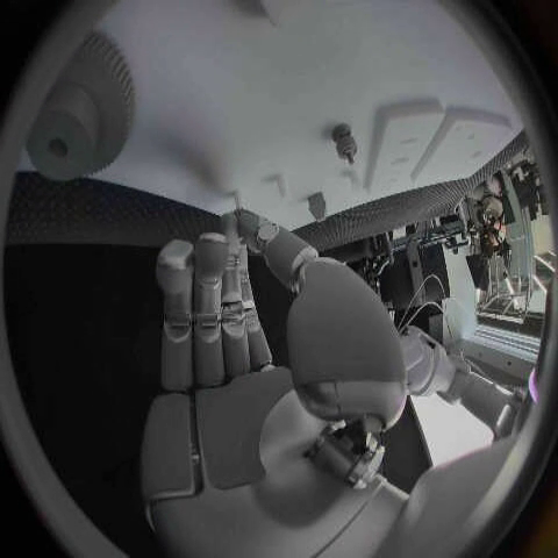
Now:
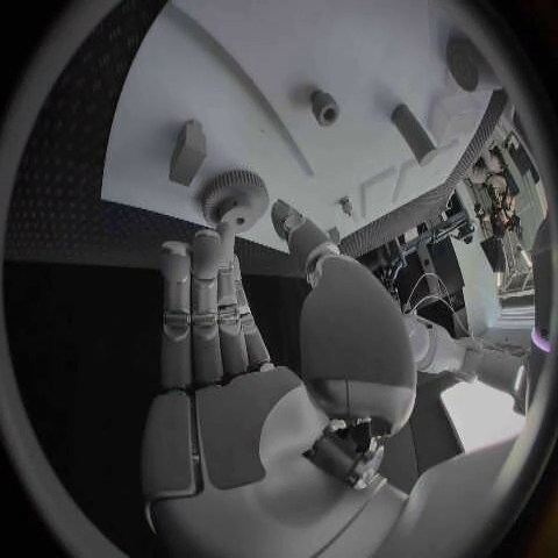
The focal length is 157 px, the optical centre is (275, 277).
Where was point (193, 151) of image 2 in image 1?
moved
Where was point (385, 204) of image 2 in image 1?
[402, 174]
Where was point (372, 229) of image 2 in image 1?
[369, 213]
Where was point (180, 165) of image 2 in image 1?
moved
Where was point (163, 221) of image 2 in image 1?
moved
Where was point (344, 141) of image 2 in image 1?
out of view
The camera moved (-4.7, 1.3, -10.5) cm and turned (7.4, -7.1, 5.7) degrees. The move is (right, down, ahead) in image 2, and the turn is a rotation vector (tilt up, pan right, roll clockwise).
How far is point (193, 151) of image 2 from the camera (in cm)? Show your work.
In image 1: it moved, so can't triangulate
Estimated depth ≈ 5.9 cm
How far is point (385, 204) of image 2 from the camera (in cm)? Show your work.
In image 1: (402, 174)
Lens distortion: too large to triangulate
Estimated depth ≈ 22.4 cm
